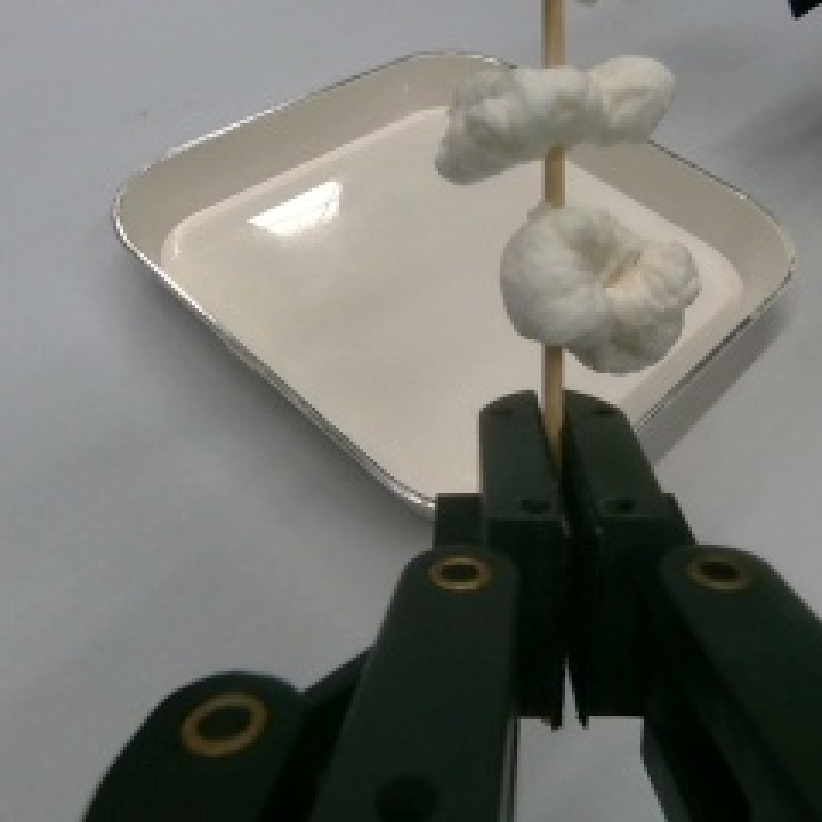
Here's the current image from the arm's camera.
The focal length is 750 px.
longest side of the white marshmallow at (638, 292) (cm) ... 2.3
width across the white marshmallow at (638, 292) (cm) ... 1.6
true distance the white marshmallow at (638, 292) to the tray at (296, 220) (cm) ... 15.8
